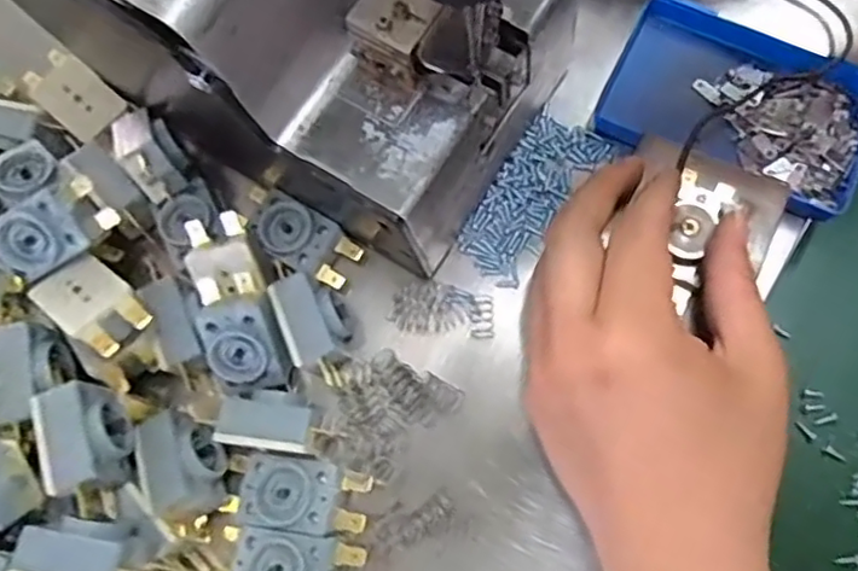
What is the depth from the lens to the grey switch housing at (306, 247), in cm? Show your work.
Opposite edges: (259, 202), (362, 260)
True size across the view ~ 5.1 cm
Size in the image = sqrt((362 - 259)**2 + (260 - 202)**2) = 118 px
Focal length ~ 700 px
Depth = focal length * true size / size in the image = 700 * 5.1 / 118 = 30.3 cm
